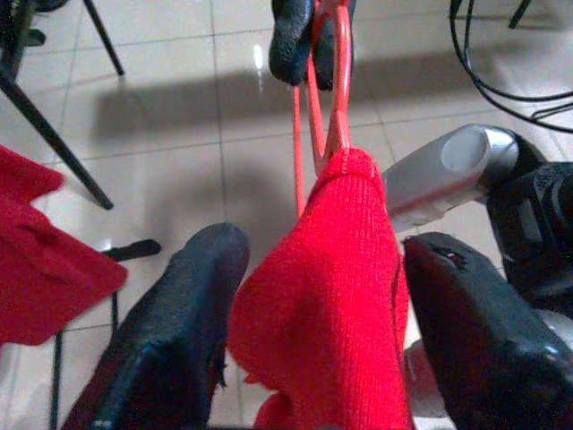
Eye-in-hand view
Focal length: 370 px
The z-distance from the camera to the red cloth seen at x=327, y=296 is 0.08m.
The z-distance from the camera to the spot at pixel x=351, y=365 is 0.07m.
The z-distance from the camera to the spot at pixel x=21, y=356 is 0.86m.
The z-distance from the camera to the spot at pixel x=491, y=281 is 0.07m.
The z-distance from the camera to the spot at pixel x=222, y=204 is 1.03m.
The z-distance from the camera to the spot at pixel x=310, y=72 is 0.18m.
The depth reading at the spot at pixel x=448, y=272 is 0.08m.
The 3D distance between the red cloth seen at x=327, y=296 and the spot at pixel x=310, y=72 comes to 0.14m.
